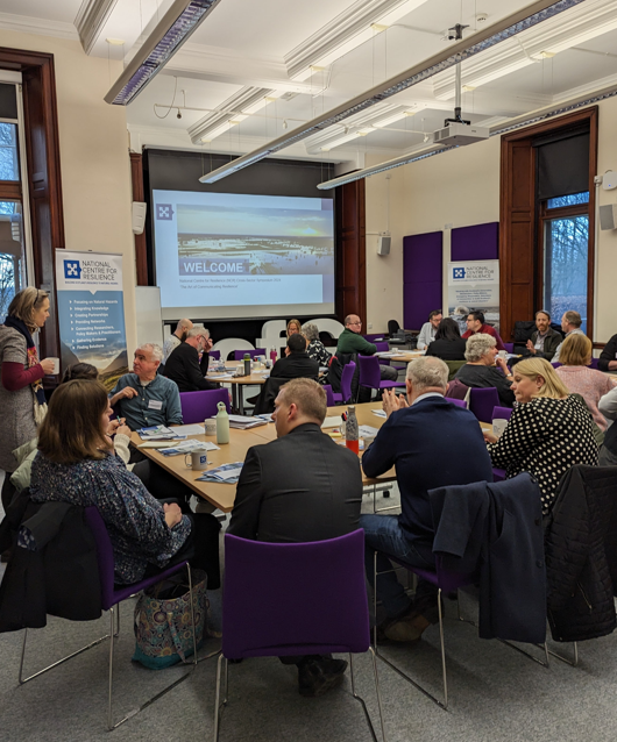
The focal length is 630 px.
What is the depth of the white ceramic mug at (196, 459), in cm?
312.7
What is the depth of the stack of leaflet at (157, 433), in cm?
391.4
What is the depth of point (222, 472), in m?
3.006
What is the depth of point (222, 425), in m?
3.670
